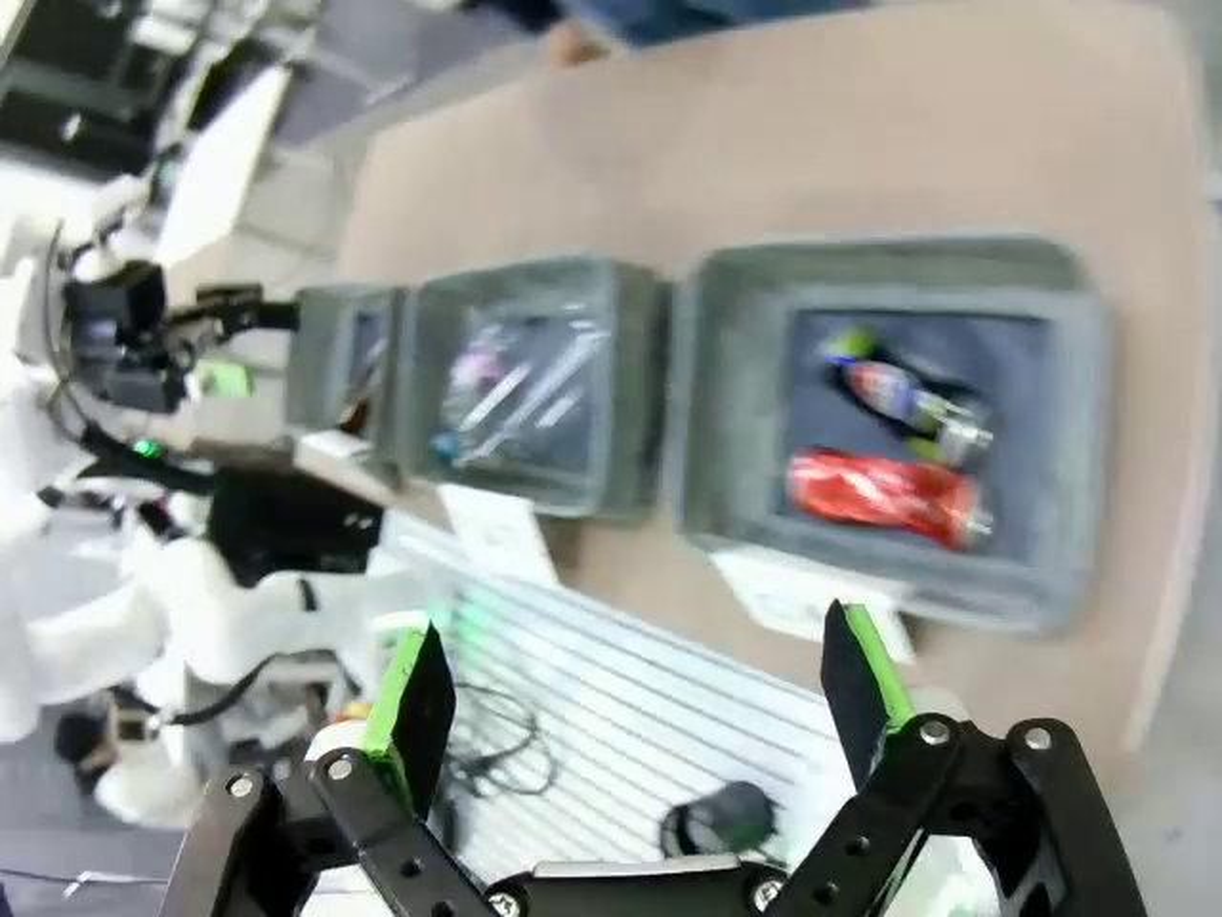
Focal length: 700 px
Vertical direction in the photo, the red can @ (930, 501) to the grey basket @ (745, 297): up.
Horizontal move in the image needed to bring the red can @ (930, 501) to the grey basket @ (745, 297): left.
